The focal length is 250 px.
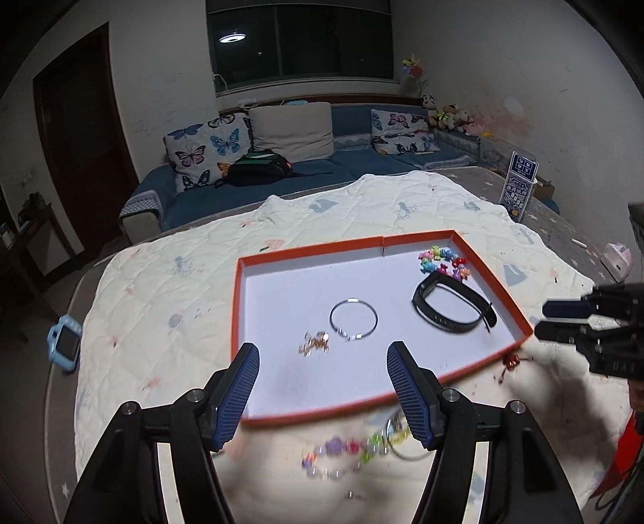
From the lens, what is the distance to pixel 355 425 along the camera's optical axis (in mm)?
176

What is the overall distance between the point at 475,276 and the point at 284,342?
25.4 cm

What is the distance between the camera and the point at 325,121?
5.232 feet

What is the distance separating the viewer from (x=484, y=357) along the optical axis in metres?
0.208

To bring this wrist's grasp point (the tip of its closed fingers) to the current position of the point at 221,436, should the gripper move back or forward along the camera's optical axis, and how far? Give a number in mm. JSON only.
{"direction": "back", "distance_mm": 70}

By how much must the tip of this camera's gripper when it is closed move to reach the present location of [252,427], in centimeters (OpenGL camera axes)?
(-5.8, -8.9, -4.5)

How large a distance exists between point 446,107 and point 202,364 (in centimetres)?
263.5

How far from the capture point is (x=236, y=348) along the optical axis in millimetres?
210

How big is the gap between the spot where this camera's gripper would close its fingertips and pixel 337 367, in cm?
9.8

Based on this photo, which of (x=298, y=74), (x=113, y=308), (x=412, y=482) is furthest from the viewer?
(x=298, y=74)

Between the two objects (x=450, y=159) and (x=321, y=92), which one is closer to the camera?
(x=450, y=159)

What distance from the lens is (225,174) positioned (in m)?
1.461

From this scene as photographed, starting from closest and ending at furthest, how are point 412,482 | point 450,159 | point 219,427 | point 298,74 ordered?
point 219,427 → point 412,482 → point 450,159 → point 298,74

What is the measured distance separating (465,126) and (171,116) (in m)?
2.408

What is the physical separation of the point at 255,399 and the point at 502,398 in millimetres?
234

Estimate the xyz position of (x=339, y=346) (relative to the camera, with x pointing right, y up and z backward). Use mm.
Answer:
(17, -64, -232)

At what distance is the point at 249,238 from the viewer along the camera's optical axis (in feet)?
1.213

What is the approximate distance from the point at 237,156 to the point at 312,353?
1672 mm

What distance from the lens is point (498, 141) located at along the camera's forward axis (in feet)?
4.432

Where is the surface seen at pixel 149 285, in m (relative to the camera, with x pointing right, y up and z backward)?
(-0.262, -0.008, -0.309)

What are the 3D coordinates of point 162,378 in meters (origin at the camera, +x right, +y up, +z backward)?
(-0.169, -0.104, -0.207)

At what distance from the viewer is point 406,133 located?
5.769ft

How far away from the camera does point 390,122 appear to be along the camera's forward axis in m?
1.734

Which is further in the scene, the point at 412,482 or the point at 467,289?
the point at 467,289

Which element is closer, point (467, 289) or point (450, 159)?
point (467, 289)

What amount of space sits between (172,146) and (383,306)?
1.777 meters

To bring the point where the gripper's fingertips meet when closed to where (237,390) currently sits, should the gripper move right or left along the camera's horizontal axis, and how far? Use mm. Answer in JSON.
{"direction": "left", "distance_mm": 31}
